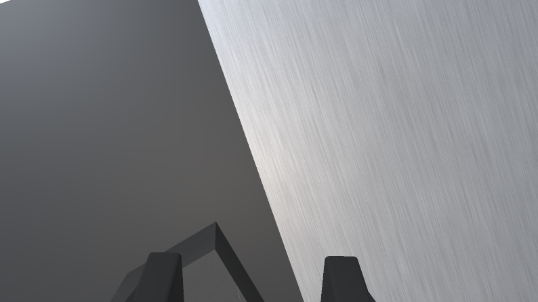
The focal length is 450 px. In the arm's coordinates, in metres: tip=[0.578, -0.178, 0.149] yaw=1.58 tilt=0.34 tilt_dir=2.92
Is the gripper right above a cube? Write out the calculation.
Cube: at (207, 284)
Spot straight below the gripper: (236, 210)
Error right in the image ≈ -0.011 m
Error up in the image ≈ -0.016 m
Image right, in the arm's axes = (cos(yaw), sin(yaw)) = (cos(1.58), sin(1.58)) = (-0.009, 1.000)
Image up, in the arm's axes = (-sin(yaw), cos(yaw)) = (-1.000, -0.009)
Move = error right × image right + error up × image up = -0.011 × (-0.009, 1.000) + (-0.016) × (-1.000, -0.009) = (0.016, -0.011) m
Goal = tip + move = (0.578, -0.178) + (0.016, -0.011) = (0.594, -0.189) m
Distance to move = √(0.016² + (-0.011)²) = 0.019 m
Lined up (within 0.02 m)? 0.019 < 0.02, so yes
